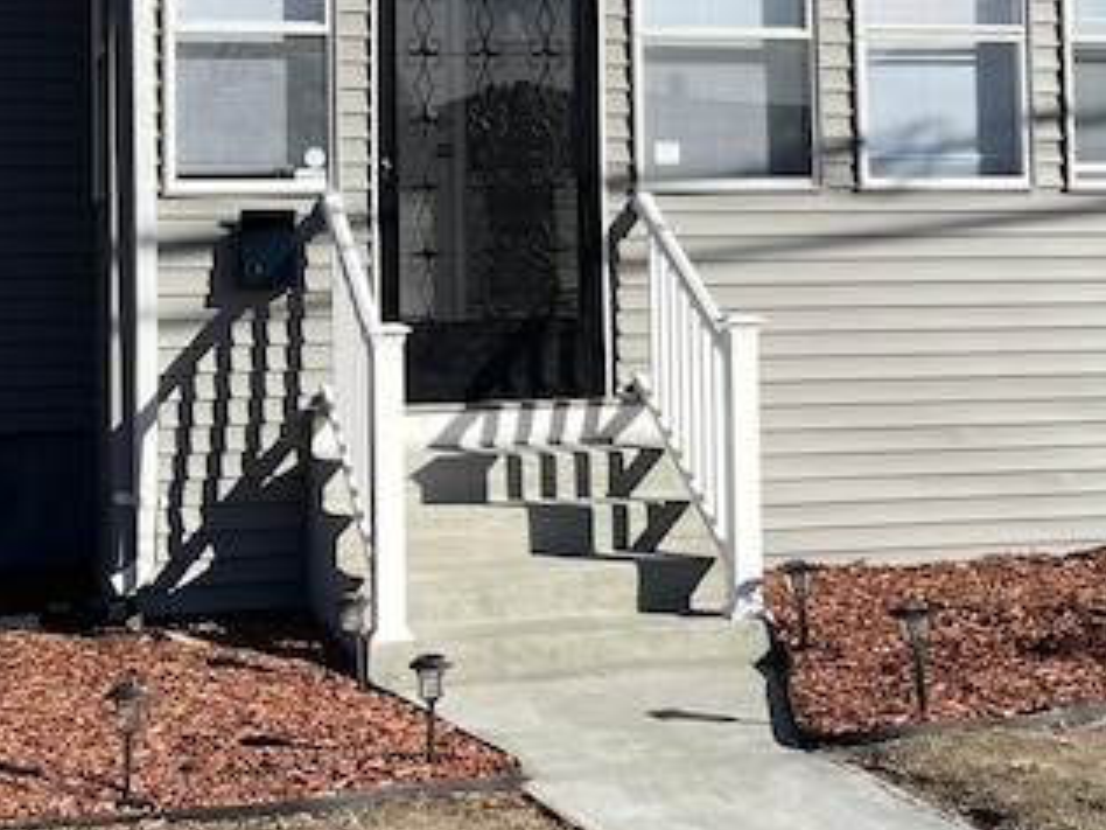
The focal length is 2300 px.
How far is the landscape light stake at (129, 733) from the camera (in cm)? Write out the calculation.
Endpoints: (121, 679), (134, 803)
Real size ≈ 36.8 cm
Size in the image = √((134 - 121)² + (803 - 679)²) = 125 px
Distance from the camera = focal length × real size / size in the image = 2300 × 36.8 / 125 = 677.1 cm
